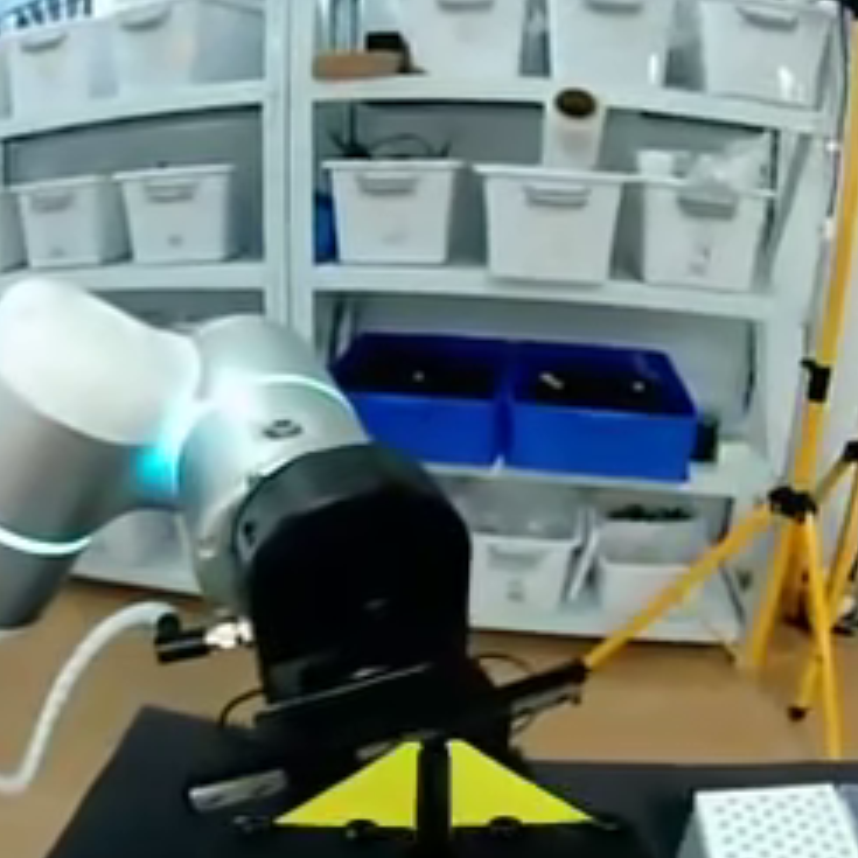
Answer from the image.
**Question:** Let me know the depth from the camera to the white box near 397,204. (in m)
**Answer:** About 1.50 metres from the camera.

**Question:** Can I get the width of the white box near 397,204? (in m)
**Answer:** Around 0.24 metres, I'd say.

